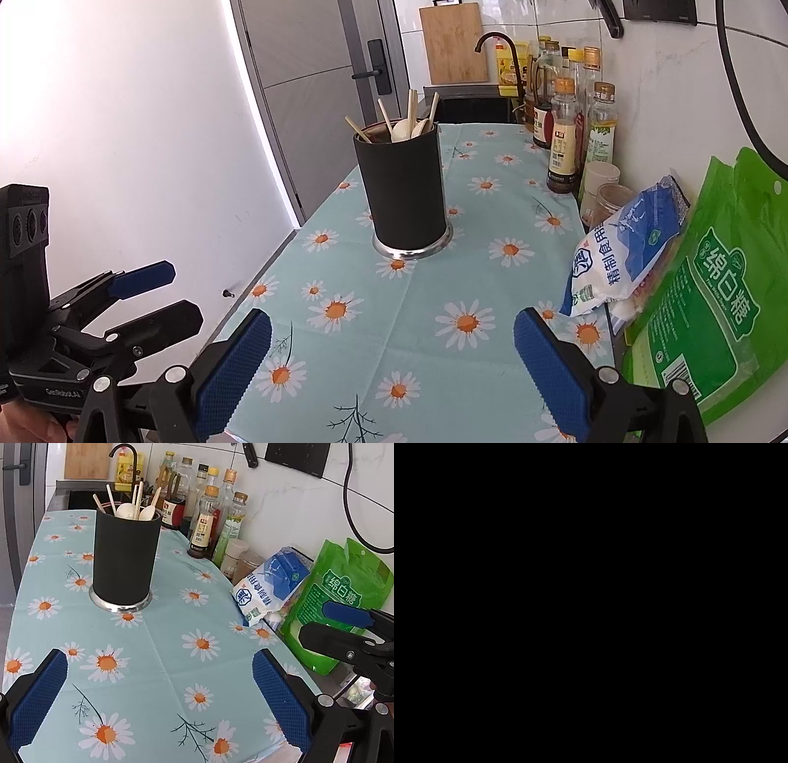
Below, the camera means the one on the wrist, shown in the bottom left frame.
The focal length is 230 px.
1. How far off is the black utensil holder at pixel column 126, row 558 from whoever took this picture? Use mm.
332 mm
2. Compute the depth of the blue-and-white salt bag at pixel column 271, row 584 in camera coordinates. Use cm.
46 cm
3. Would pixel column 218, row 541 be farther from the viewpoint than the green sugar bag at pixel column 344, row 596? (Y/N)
Y
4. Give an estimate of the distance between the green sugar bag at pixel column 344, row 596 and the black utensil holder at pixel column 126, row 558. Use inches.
14 in
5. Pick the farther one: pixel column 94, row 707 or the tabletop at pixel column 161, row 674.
the tabletop at pixel column 161, row 674
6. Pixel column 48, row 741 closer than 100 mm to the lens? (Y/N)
N
